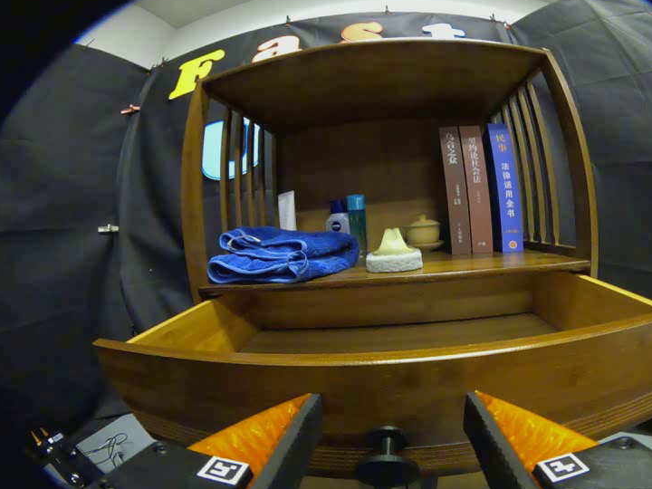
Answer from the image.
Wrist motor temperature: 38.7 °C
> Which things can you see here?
Wooden cabinet, drawer, books, blue towel, bottles, small lidded pot, gripper fingers
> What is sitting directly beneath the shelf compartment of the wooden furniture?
An open, empty drawer is under the shelf compartment.
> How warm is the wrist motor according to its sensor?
38.7 °C
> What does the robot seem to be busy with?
Opening or closing a drawer
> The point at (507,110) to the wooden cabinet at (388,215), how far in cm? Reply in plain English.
My estimate is 38.3 cm.
